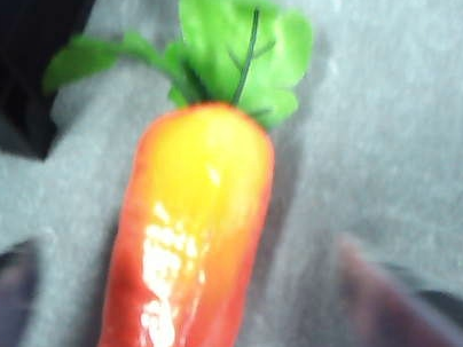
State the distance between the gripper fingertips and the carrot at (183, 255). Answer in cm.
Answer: 1
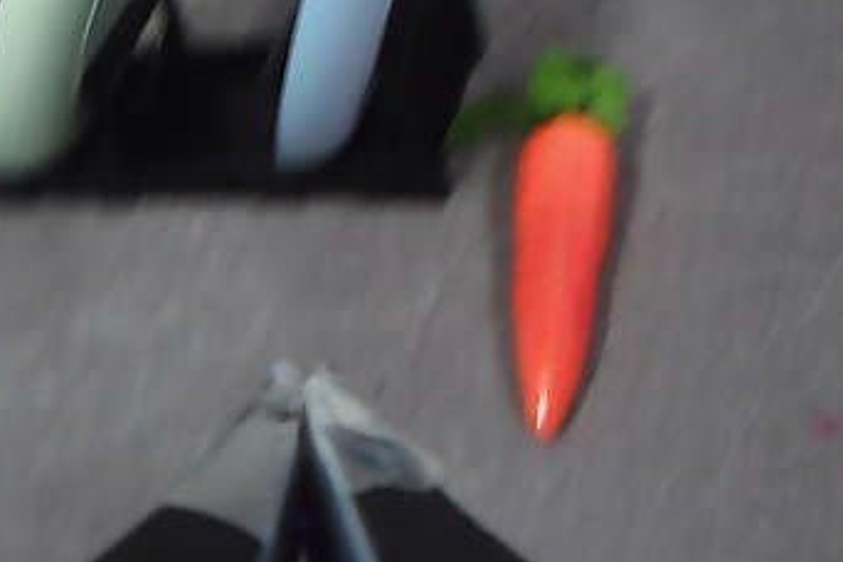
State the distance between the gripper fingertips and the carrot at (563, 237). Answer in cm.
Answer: 31
